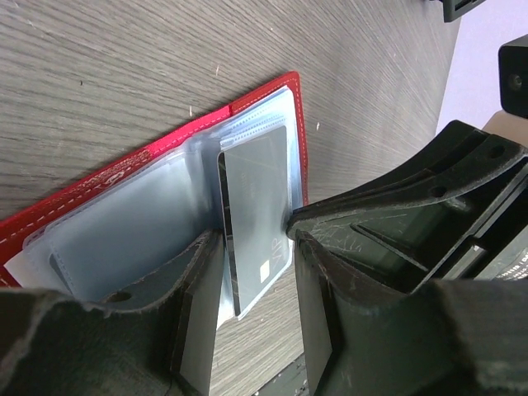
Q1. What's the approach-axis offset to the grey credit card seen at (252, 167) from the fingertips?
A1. The grey credit card seen at (252, 167) is 0.9 in ahead.

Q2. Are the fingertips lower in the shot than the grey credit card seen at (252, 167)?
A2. Yes.

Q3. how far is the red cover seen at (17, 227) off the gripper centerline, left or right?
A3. It comes to 2.5 in left.

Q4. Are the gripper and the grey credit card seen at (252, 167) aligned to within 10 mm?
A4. No

